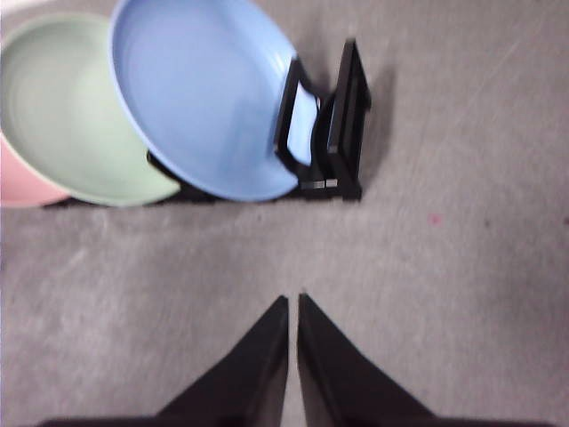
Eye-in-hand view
Estimate how far from the lens the blue plate @ (x=200, y=99) is. About 0.341 m
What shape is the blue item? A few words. Round and flat
Is the spot at pixel (x=376, y=116) further away from the camera than the spot at pixel (x=531, y=364)? True or false? True
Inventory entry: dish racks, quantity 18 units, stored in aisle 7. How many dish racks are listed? The entry lists 18 units.
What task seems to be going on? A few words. Handling plates in a rack
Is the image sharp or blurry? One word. Blurry
